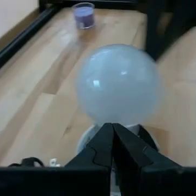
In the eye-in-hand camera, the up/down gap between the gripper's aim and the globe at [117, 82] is 2.5 cm up.
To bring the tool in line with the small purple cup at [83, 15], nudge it left.
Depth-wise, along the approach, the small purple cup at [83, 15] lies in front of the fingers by 35.7 cm.
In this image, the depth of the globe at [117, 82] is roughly 12.0 cm.
